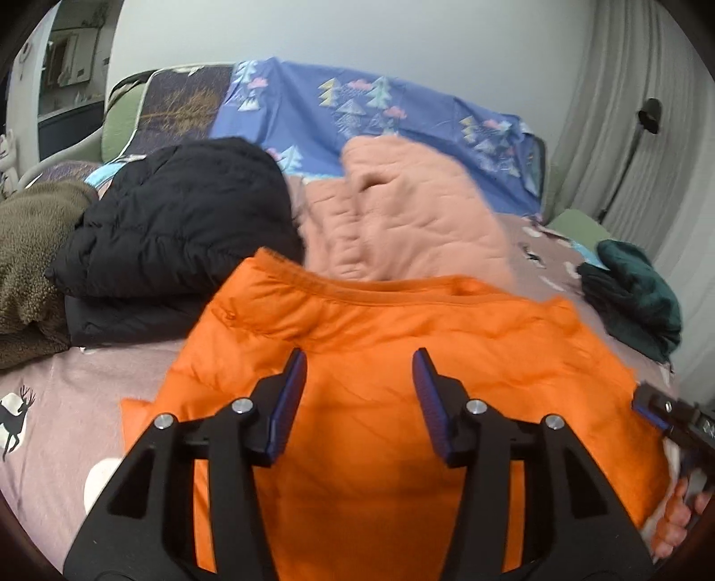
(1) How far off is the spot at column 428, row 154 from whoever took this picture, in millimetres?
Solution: 322 mm
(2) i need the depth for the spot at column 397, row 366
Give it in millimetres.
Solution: 156 mm
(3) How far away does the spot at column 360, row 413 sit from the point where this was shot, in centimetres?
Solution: 13.2 cm
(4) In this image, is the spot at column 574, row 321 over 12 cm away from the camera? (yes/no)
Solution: yes
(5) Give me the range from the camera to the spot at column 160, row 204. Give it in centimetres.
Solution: 17.1 cm
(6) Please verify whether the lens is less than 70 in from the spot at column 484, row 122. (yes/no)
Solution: yes
